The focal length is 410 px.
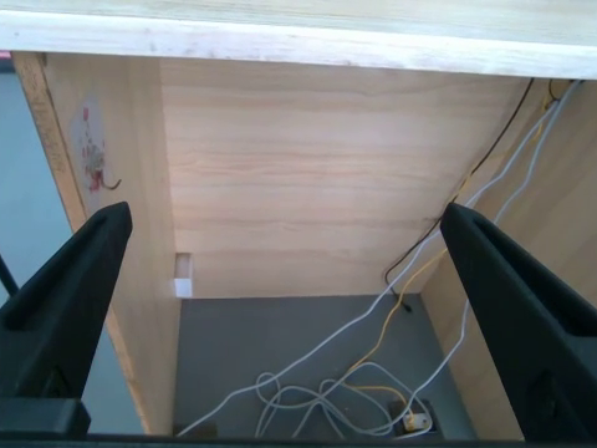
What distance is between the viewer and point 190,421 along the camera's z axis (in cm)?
93.1

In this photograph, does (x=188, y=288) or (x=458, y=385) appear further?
(x=458, y=385)

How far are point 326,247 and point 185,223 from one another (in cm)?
35.6

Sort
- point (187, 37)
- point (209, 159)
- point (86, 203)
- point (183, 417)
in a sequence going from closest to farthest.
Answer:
point (187, 37) < point (86, 203) < point (209, 159) < point (183, 417)

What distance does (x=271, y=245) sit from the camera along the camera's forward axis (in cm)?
103.0

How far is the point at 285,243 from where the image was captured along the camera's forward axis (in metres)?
1.035

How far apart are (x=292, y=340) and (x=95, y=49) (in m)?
0.998

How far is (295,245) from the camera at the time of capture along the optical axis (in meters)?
1.045

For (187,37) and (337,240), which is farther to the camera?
(337,240)

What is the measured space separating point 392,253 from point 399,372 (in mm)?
307

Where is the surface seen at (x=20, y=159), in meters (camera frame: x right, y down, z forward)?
(-1.097, -0.253, 1.576)

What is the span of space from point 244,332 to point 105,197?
814mm

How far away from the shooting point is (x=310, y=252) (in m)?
1.075

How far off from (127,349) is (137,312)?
0.057 m

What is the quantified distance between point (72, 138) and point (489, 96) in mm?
797

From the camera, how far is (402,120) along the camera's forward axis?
847 millimetres

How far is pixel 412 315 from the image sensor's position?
1.223 metres

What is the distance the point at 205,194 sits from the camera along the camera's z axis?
0.883 m

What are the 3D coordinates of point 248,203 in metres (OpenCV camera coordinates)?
(-0.112, -0.043, 0.922)

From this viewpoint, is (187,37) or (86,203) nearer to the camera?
(187,37)

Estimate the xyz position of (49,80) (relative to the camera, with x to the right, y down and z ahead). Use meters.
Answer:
(-0.136, -0.078, 0.220)

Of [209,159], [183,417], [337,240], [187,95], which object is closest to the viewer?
[187,95]

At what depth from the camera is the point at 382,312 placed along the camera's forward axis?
1.210 metres
